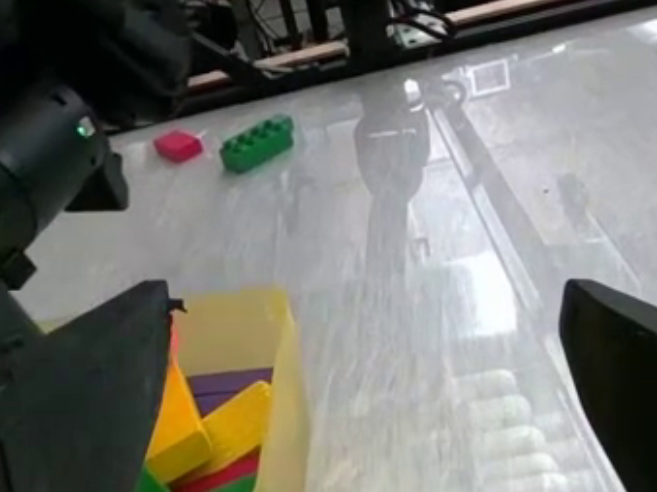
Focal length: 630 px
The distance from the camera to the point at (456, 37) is 730 millimetres.
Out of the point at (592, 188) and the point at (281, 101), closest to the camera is the point at (592, 188).
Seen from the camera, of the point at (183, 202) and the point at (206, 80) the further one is the point at (206, 80).
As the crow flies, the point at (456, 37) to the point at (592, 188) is 358 millimetres.
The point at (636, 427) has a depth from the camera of 90 millimetres.
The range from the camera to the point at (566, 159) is 477 millimetres.
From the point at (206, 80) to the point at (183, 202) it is 292 millimetres.
